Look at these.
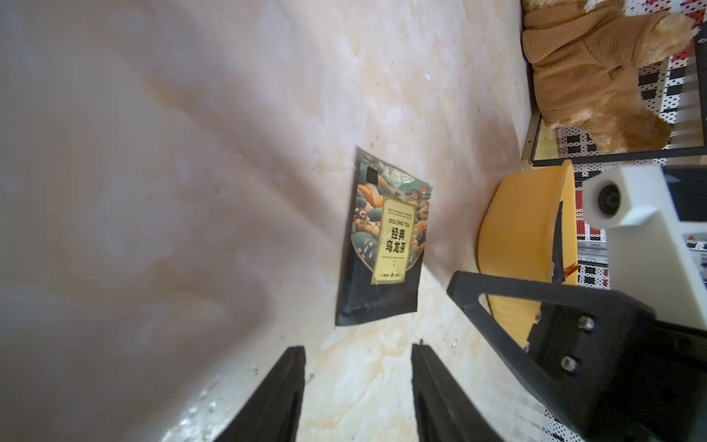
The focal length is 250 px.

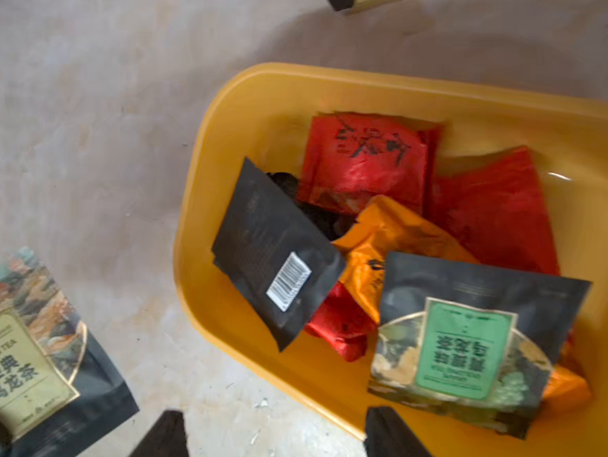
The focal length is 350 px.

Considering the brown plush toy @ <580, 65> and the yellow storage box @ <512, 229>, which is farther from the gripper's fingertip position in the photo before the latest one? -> the brown plush toy
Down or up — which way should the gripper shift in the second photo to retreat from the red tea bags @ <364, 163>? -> down
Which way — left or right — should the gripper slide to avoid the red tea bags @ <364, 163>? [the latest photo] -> left
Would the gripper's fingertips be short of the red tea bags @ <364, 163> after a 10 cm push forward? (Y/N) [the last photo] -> Y
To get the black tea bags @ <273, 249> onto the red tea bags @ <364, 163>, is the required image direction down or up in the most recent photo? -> up
